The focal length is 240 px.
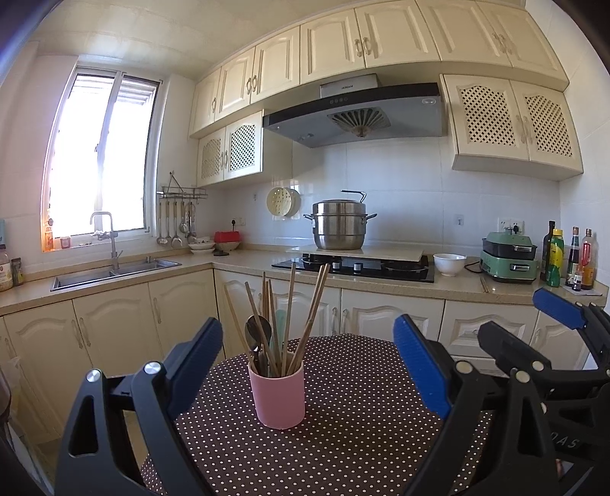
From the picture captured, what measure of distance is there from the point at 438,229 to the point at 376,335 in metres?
0.74

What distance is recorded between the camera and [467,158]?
0.84 meters

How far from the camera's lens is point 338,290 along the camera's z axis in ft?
3.06

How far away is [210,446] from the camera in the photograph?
0.787 ft

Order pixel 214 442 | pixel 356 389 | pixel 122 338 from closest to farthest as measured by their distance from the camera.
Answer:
pixel 214 442
pixel 356 389
pixel 122 338

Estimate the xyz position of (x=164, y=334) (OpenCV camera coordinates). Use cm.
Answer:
(-76.5, 42.8, 104.8)

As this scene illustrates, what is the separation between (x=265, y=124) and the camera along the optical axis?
3.639 feet

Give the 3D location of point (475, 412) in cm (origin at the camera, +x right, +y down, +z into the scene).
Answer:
(5.4, 5.0, 4.7)

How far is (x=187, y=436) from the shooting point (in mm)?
248

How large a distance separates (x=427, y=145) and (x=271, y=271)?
1.14m

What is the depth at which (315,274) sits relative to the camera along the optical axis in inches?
39.78

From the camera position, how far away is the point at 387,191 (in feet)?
4.33

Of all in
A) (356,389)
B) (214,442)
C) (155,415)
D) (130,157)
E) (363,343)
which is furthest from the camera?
(130,157)

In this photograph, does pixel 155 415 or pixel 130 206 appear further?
pixel 130 206

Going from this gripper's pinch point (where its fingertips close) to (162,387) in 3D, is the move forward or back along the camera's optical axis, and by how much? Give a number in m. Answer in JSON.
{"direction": "back", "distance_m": 0.064}

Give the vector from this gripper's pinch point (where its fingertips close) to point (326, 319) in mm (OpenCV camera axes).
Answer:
(84, 244, 852)

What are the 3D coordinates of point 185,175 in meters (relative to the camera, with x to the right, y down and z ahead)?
(-1.002, -0.654, 1.673)

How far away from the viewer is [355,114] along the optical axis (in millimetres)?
1028

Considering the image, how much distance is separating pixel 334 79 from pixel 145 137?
1.50 meters

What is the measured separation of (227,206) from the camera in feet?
6.75

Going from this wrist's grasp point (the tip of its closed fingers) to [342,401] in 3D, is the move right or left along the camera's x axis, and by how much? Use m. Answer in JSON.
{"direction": "right", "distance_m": 0.064}

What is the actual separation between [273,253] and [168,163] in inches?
44.48

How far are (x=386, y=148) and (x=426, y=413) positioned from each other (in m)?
1.38

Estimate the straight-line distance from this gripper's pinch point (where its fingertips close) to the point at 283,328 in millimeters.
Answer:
264

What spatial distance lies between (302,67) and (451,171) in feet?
3.38

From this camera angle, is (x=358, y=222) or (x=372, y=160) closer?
(x=358, y=222)
